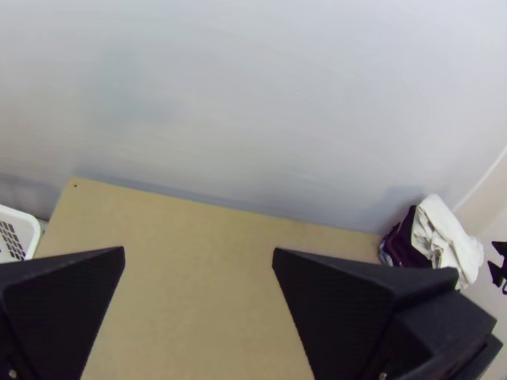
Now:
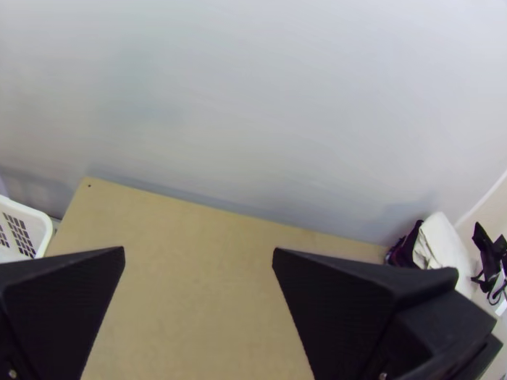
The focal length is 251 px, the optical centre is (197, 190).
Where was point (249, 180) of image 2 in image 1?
[237, 173]
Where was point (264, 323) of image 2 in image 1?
[258, 318]
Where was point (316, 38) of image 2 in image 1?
[300, 26]
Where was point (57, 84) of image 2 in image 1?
[40, 84]
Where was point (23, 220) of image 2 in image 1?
[12, 223]
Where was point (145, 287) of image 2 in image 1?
[136, 286]
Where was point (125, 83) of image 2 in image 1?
[107, 80]
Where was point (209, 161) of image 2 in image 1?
[196, 155]
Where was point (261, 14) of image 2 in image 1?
[242, 4]
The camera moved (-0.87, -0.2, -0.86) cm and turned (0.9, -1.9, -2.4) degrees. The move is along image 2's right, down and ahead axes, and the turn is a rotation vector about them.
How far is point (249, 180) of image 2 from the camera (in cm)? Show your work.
Same point in image 1: (237, 173)
Lens distortion: small
With the camera's turn undone = (237, 173) rotated by (-0.9, 1.9, 2.4) degrees = (246, 179)
Disparity in x = 246 - 249 = -3 px, too small to triangulate
Estimated depth: about 60.4 cm
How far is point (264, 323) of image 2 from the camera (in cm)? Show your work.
Same point in image 1: (258, 318)
Lens distortion: too large to triangulate
Estimated depth: about 44.2 cm
